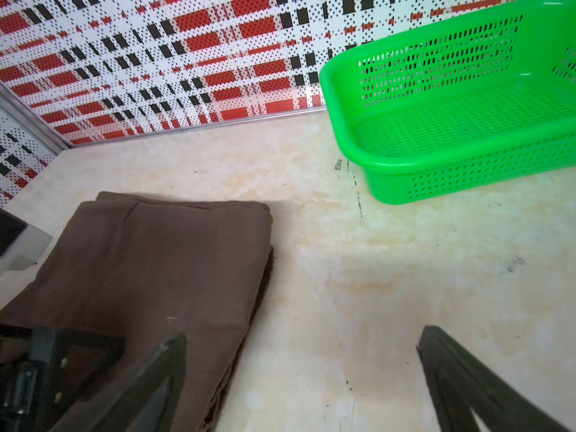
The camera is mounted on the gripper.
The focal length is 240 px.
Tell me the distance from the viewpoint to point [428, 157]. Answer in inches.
approximately 8.2in
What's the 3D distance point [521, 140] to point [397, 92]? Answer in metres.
approximately 0.246m
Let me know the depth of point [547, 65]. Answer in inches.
approximately 13.7in
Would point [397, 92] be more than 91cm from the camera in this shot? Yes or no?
no
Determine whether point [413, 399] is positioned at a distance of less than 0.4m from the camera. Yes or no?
yes
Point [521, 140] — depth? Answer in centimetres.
approximately 19.8cm
